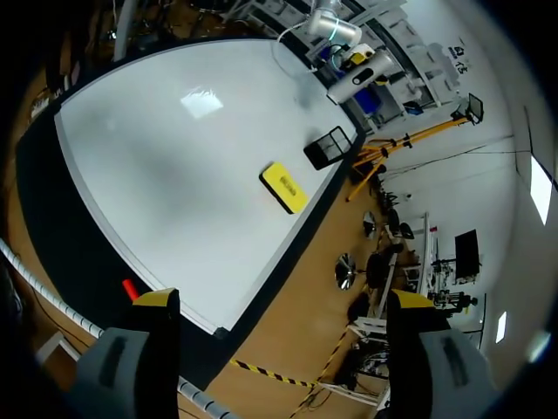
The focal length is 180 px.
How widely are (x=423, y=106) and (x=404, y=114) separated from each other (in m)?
0.35

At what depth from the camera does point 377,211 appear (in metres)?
2.44

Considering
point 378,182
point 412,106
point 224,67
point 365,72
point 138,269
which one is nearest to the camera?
point 138,269

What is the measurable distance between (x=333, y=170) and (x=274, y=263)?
0.34 metres

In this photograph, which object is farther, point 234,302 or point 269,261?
point 269,261

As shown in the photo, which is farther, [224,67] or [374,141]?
[374,141]

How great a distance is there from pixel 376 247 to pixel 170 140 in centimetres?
251.8

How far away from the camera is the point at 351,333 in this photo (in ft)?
5.40

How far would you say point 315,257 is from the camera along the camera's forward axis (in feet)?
4.96

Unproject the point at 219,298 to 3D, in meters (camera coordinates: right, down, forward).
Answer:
(-0.106, 0.141, 0.268)

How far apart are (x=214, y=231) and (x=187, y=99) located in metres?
0.28

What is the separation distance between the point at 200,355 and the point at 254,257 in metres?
0.21

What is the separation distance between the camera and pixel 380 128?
5.753 ft

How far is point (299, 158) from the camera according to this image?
0.45 meters

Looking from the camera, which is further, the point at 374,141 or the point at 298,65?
the point at 374,141

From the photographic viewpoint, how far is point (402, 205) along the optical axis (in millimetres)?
2666

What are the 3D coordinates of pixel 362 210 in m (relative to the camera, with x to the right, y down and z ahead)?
(0.986, -0.037, 2.158)

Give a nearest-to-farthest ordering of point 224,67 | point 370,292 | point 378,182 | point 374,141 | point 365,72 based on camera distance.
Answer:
point 365,72 → point 224,67 → point 370,292 → point 374,141 → point 378,182

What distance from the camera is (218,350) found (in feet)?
0.79

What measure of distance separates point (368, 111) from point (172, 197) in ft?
6.64

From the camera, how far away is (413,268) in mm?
2394

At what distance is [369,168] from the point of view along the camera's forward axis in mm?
2143

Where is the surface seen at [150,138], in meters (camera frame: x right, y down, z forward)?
(-0.233, -0.132, 0.239)
